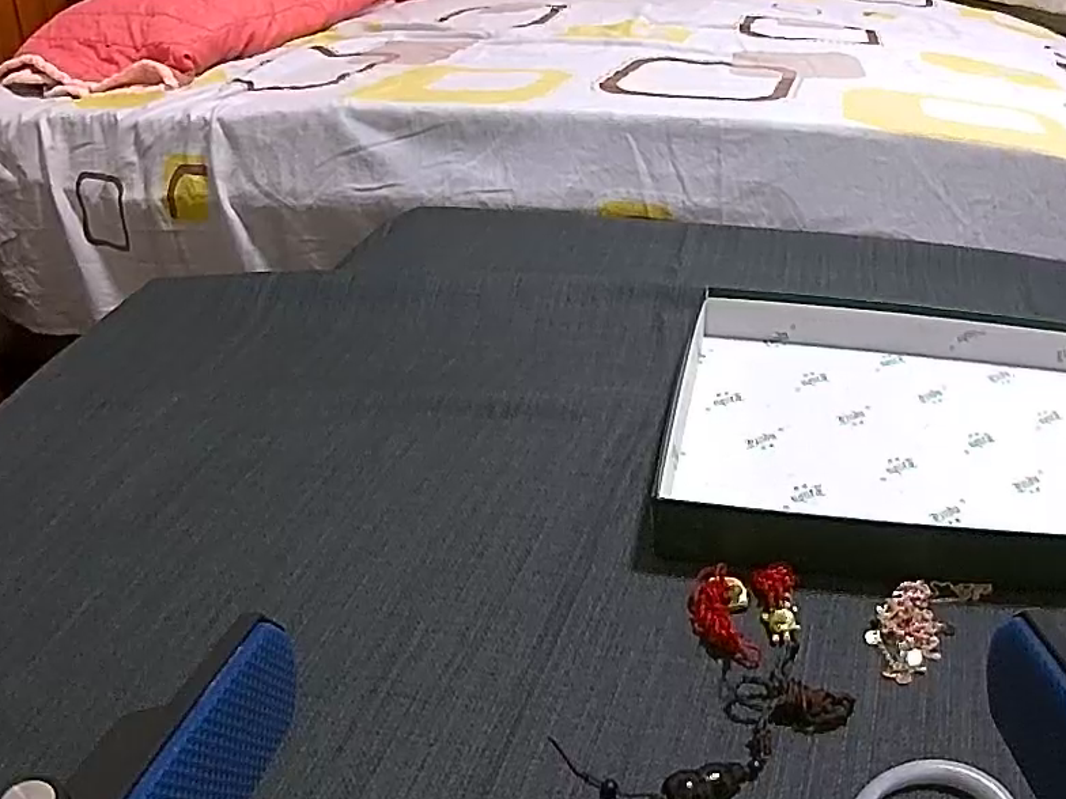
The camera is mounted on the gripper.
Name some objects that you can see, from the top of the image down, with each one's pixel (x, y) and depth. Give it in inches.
- red string bracelet: [774, 584]; 14.0 in
- red string bracelet: [713, 597]; 13.7 in
- pink beaded jewelry: [907, 632]; 13.3 in

